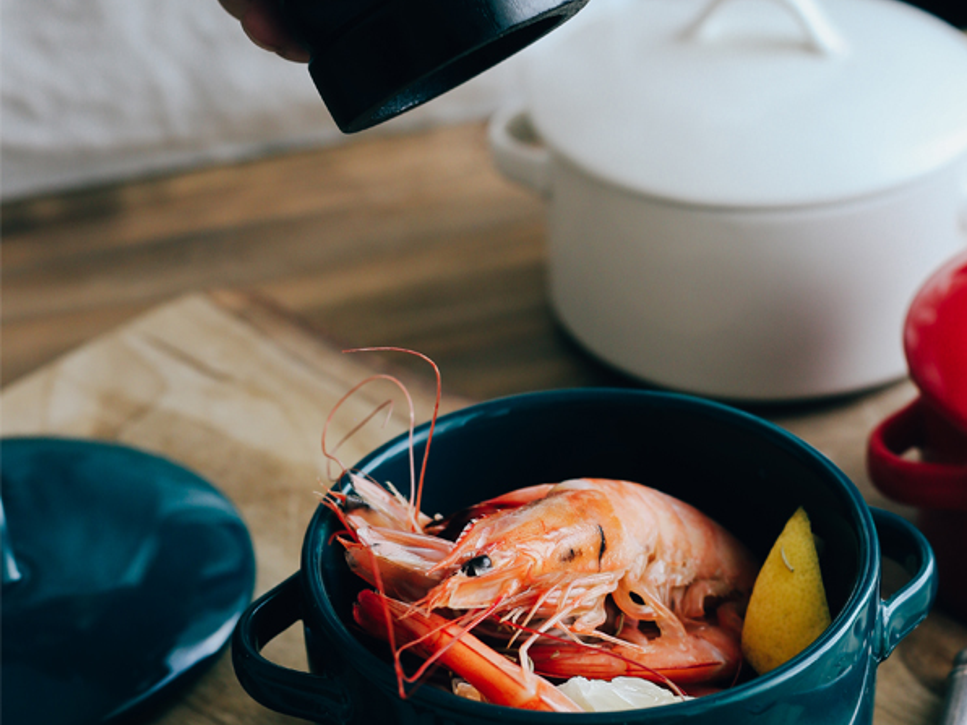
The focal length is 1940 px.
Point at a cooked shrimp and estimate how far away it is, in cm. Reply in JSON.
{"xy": [593, 560], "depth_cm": 47.8}
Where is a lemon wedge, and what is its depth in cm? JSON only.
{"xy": [786, 599], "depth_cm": 46.0}
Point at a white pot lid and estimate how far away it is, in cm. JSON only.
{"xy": [760, 91], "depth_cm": 59.3}
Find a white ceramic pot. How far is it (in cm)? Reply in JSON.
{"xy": [761, 177], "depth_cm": 57.5}
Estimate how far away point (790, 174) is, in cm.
57.5
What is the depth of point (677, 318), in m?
0.610
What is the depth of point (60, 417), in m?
0.627
